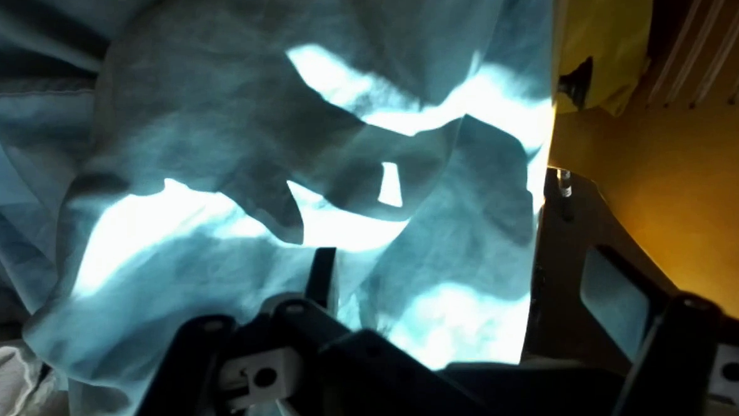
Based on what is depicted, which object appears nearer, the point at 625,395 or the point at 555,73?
the point at 625,395

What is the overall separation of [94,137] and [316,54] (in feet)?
0.375

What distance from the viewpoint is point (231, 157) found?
193mm

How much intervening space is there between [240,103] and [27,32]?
162 mm

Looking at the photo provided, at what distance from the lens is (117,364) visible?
0.191 m

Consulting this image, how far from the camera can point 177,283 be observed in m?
0.207

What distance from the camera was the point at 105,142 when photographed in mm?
199

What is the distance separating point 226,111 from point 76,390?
0.450ft

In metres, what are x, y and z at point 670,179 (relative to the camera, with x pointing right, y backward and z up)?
(0.190, -0.287, 0.018)

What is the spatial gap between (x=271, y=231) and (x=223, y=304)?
42 millimetres

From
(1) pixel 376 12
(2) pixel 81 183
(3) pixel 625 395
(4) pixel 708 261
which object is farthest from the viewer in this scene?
(4) pixel 708 261

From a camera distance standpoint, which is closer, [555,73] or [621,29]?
[555,73]

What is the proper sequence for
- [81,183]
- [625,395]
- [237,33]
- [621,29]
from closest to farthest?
[625,395] → [237,33] → [81,183] → [621,29]

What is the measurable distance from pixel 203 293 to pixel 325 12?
5.15 inches

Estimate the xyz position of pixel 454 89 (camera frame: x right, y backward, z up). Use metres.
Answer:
(0.028, -0.151, 0.039)

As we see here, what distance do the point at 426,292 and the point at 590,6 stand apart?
33.1 cm

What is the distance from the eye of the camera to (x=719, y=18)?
12.21 inches

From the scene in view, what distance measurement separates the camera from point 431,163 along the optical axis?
0.177 m

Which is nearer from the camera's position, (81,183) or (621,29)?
(81,183)

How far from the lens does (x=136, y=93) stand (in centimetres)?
19.2

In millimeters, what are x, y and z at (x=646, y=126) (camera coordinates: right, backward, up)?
(219, -357, 65)

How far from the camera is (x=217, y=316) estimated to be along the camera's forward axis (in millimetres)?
110

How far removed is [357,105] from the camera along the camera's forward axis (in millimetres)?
169
